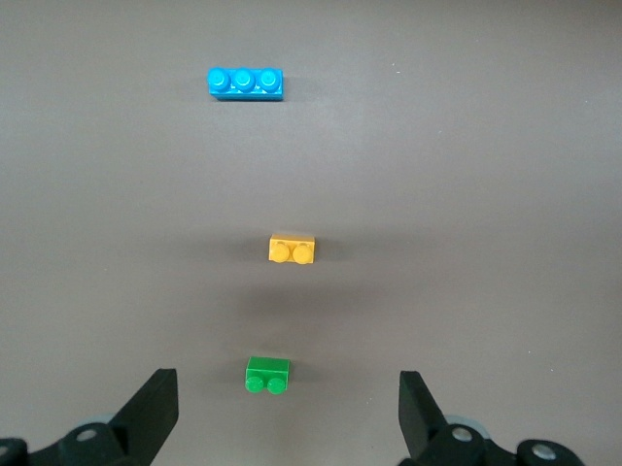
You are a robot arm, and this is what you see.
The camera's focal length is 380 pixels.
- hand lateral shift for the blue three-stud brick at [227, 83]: left by 0.100 meters
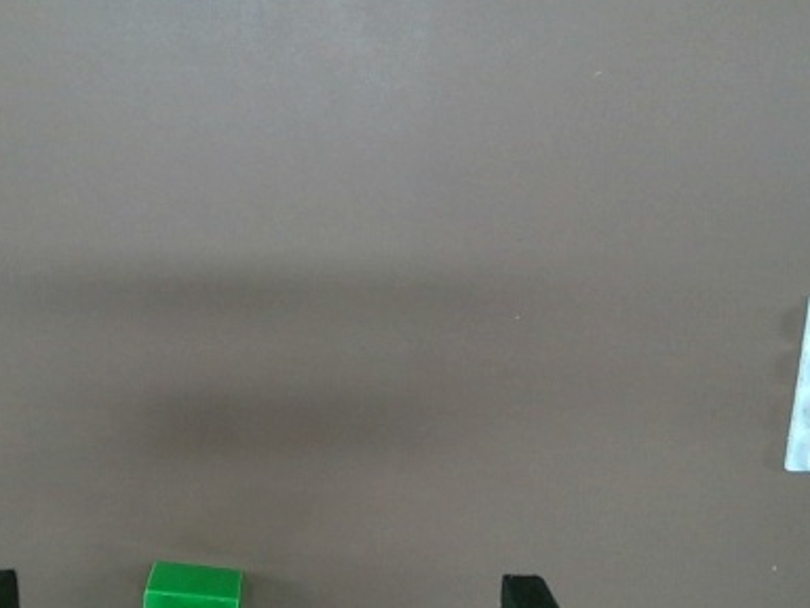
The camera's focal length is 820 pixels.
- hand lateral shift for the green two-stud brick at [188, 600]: left by 0.074 meters
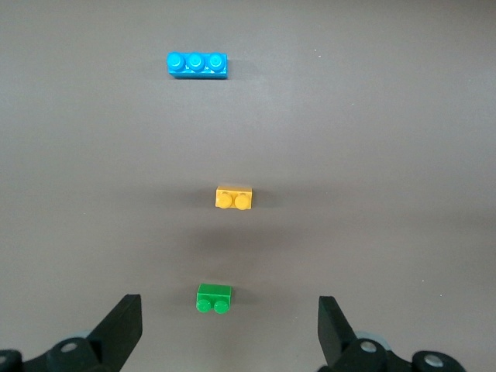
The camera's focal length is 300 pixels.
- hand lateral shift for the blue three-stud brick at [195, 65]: left by 0.077 meters
